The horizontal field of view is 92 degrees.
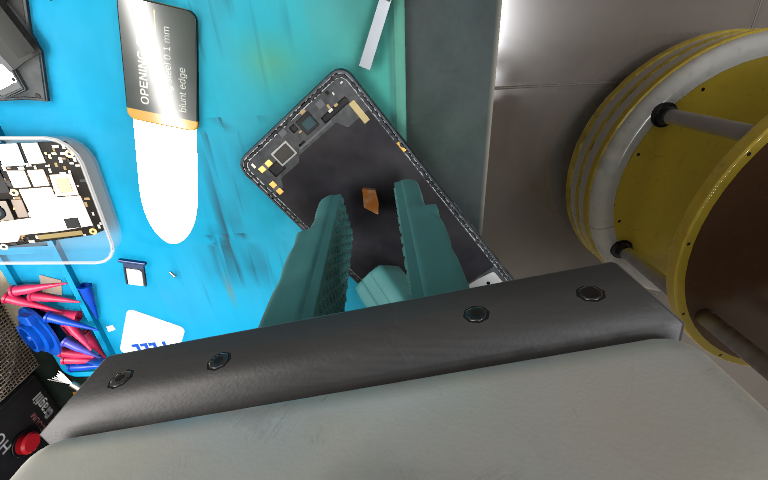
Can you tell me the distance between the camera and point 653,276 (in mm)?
746

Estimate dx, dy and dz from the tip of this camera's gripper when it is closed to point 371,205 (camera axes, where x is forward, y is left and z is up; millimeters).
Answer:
(11, 1, 3)

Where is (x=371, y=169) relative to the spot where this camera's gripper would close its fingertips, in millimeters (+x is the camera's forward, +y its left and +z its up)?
(5, 1, 21)

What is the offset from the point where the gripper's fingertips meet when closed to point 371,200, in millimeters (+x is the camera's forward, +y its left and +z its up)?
(10, 1, 6)

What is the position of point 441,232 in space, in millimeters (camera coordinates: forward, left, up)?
(122, -19, 2)

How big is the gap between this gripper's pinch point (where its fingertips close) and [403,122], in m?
0.047

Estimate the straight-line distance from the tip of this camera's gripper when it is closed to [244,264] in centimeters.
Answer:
9.3

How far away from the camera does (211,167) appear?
0.196 m

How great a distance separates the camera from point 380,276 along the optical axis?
0.637 feet

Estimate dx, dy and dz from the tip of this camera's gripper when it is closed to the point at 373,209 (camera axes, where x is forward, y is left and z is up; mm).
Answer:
(12, 0, 1)

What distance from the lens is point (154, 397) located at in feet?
0.220

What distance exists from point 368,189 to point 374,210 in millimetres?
12

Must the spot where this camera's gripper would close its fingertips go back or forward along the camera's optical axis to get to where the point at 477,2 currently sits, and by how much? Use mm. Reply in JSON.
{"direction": "back", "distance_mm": 19}

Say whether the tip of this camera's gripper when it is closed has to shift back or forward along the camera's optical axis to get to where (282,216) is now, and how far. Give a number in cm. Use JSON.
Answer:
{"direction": "forward", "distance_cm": 2.4}

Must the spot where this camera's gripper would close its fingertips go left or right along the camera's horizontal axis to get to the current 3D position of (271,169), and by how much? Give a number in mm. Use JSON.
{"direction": "left", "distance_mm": 53}

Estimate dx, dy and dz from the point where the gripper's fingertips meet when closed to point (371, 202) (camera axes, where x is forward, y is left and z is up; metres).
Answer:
(0.010, 0.001, 0.005)

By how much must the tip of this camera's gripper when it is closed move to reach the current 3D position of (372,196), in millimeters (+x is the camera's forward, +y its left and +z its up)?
(9, 0, 8)

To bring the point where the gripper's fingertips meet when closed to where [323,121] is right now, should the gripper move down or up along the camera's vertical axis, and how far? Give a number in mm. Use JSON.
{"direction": "up", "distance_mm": 43}
